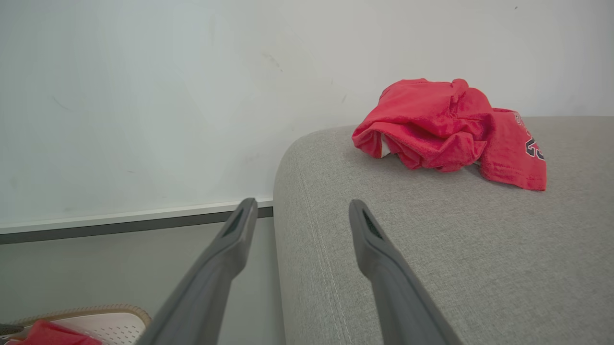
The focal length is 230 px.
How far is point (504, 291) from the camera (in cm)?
16.7
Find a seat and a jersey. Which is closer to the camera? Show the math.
Seat: at (479, 249), depth ~ 19.5 cm
Jersey: at (431, 124), depth ~ 25.1 cm
Compare the depths: 19.5 < 25.1
Closer: seat
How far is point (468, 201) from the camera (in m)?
0.236
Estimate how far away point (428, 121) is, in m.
0.250
